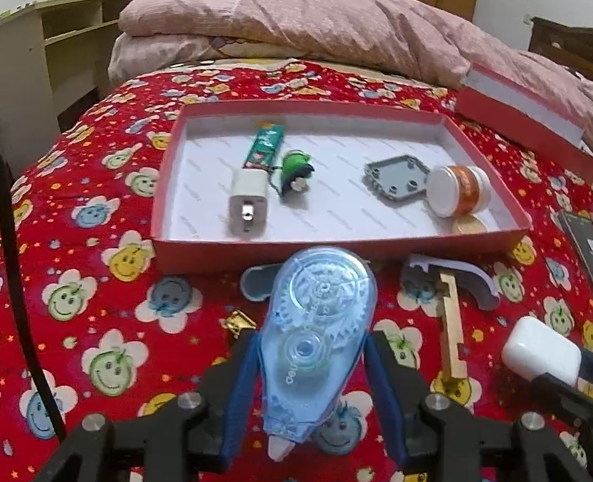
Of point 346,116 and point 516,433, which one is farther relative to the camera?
point 346,116

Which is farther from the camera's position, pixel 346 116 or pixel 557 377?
pixel 346 116

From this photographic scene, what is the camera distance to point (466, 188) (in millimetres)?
225

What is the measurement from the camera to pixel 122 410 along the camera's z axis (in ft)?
0.450

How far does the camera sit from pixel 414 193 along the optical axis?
0.849ft

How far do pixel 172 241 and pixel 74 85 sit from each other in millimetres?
1997

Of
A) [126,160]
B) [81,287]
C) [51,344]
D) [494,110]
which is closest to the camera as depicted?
[51,344]

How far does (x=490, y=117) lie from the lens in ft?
1.394

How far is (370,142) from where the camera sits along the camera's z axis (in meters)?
0.318

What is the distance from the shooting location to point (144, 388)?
0.486ft

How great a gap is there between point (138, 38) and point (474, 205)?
2.780 ft

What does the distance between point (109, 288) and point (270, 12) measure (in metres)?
0.742

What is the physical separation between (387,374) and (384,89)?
54.4 cm

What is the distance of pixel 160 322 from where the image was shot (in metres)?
0.173

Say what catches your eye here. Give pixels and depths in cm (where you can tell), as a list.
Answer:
- green toy (295,174): 23.4 cm
- grey plate (395,180): 27.1 cm
- orange jar (459,189): 22.4 cm
- red tray (332,196): 25.4 cm
- white charger (247,205): 21.1 cm
- blue see-through correction tape dispenser (317,333)

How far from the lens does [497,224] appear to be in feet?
0.854

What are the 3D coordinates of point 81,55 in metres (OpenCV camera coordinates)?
(-1.233, -1.065, 1.343)

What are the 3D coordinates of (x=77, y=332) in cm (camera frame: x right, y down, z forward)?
(-13.2, 5.3, 15.9)
